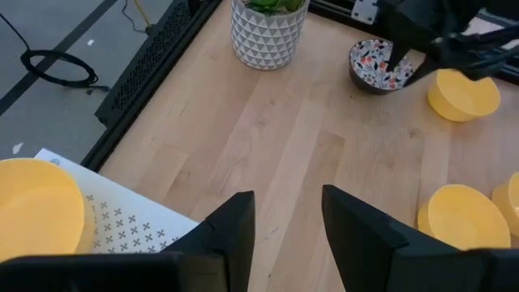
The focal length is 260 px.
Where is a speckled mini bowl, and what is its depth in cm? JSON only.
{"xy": [379, 82], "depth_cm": 50.4}
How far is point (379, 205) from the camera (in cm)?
42.0
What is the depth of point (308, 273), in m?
0.368
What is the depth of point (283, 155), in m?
0.442
